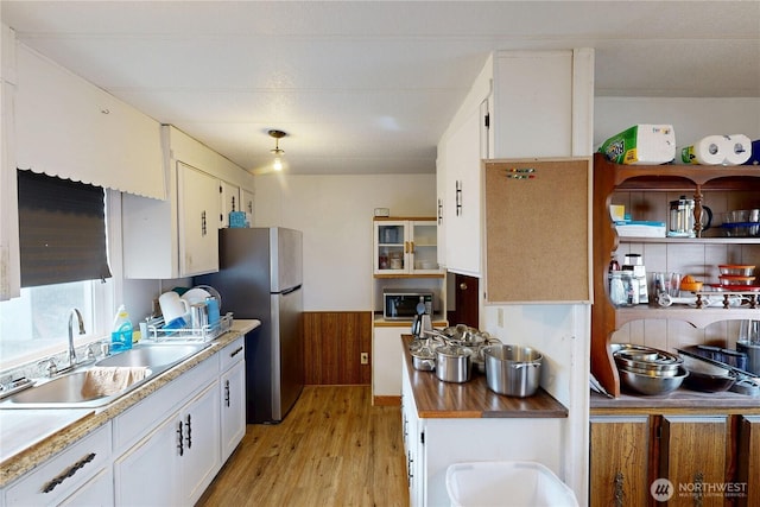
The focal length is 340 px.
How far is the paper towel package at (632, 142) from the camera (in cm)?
147.4
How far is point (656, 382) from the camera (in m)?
1.498
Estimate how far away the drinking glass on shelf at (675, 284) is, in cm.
175.4
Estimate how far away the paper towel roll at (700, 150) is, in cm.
153.0
